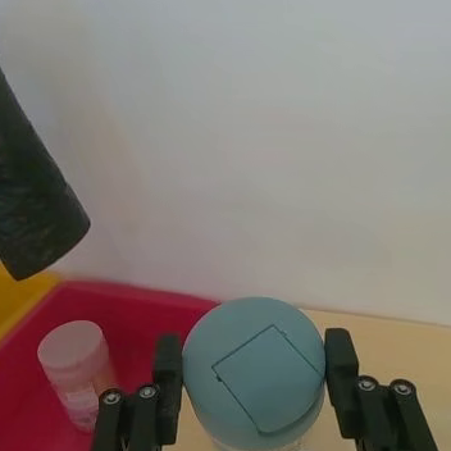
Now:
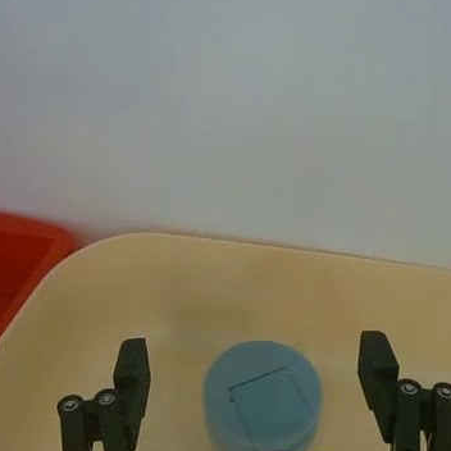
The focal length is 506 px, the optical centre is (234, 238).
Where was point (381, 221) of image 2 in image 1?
out of view
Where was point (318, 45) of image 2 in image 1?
[405, 183]
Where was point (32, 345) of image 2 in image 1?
hidden
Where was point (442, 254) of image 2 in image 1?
out of view
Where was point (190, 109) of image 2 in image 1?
[318, 223]
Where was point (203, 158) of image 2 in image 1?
[326, 255]
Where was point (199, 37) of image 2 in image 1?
[326, 179]
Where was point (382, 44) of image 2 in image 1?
[448, 182]
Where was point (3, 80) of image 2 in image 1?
[192, 204]
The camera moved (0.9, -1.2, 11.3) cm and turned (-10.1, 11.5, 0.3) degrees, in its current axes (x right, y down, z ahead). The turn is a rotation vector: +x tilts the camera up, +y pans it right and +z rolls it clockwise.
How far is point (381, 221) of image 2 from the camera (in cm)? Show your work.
Same point in image 1: out of view, so can't triangulate
Estimated depth ≈ 24.8 cm
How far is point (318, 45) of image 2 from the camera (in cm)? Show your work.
Same point in image 1: (405, 183)
Lens distortion: small
Corrected for the turn = (405, 183) rotated by (10.1, -11.5, -0.3) degrees = (301, 94)
Shift in y = 94 - 45 = 49 px
Pixels from centre = 94 - 238 = -144 px
Depth = (focal length * move down - pixels from centre * move ahead) / shift = (506 * (-1.2) - (-144) * 11.3) / 49 = (-607.2 - (-1627.2)) / 49 = 1020 / 49 = 20.8 cm
